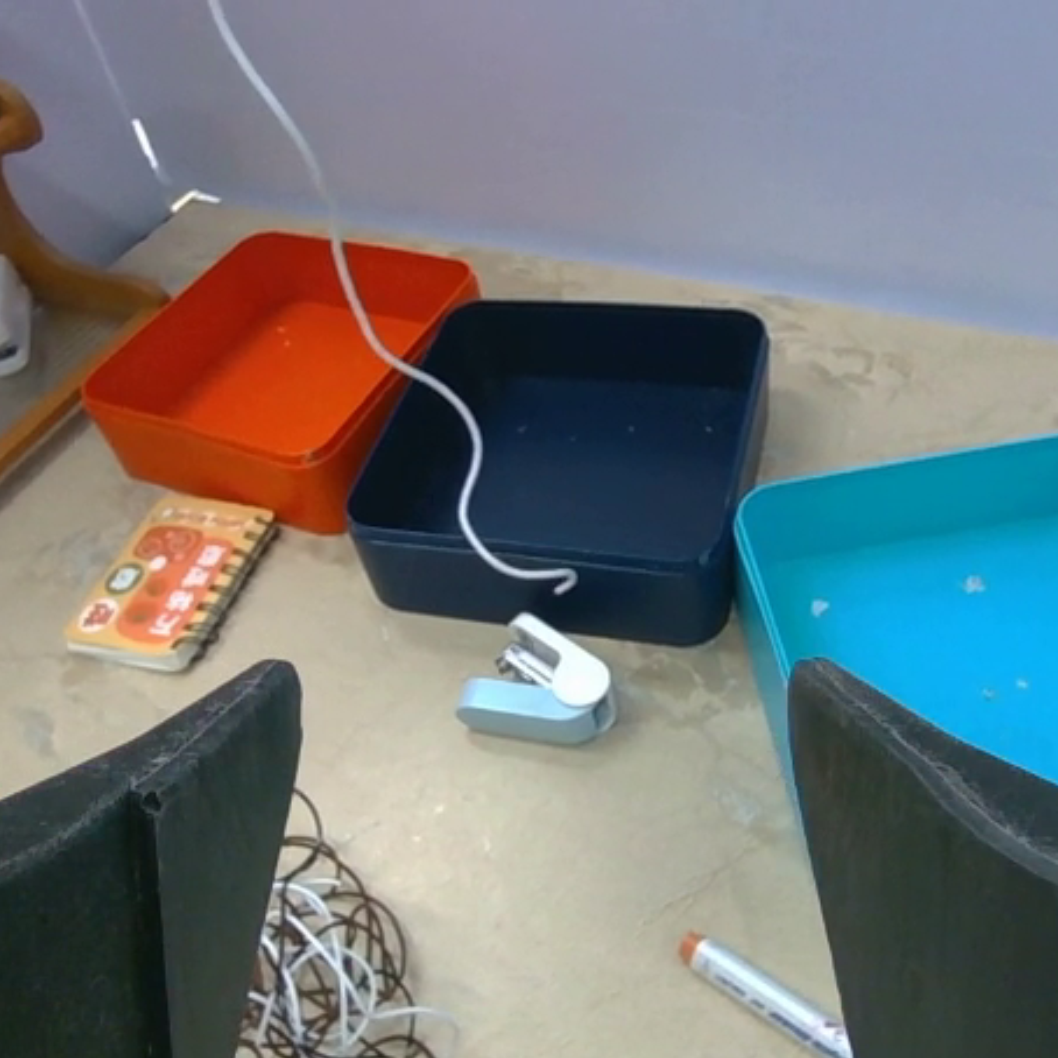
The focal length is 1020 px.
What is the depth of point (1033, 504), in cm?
48.3
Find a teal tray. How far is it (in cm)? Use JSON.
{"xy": [1010, 576], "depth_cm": 47.2}
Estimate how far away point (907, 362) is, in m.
0.58
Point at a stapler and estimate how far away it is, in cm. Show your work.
Location: (551, 704)
Edges: (517, 736), (578, 645)
Size in the image = √((578 − 517)² + (736 − 645)²) = 110 px
Real size ≈ 4.8 cm
Depth = focal length × real size / size in the image = 1020 × 4.8 / 110 = 44.5 cm
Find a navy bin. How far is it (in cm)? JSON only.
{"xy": [611, 390], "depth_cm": 60.1}
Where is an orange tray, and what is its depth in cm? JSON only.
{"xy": [241, 397], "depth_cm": 65.3}
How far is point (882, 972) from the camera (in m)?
0.11
